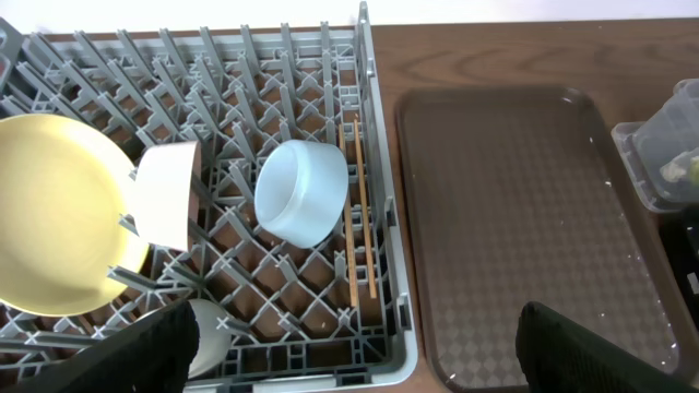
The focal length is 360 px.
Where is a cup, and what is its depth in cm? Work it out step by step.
Position in the image: (301, 186)
Endpoints: (285, 239), (317, 143)
Size in pixels = √((317 - 285)² + (239 - 143)²) = 101 px
True size ≈ 10.2 cm
Distance from the camera = focal length · true size / size in pixels = 360 · 10.2 / 101 = 36.4 cm
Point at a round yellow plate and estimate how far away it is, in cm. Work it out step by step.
Position in the image: (67, 183)
Endpoints: (74, 120), (74, 313)
Size in pixels = 313 - 120 = 193 px
True size ≈ 18.3 cm
Distance from the camera = focal length · true size / size in pixels = 360 · 18.3 / 193 = 34.1 cm
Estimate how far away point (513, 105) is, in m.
0.530
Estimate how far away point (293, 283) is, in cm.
40.5
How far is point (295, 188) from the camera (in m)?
0.332
